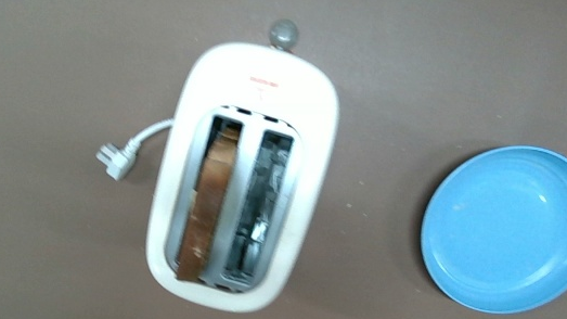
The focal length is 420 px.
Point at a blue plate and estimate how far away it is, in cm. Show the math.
Pixel: (510, 222)
Edge pixels: (508, 147), (508, 311)
Size in pixels = 311 − 147 = 164 px
True size ≈ 19.7 cm
Depth = focal length × true size / size in pixels = 420 × 19.7 / 164 = 50.5 cm
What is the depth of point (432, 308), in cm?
52.4
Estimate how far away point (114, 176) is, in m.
0.485
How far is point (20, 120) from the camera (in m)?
0.496
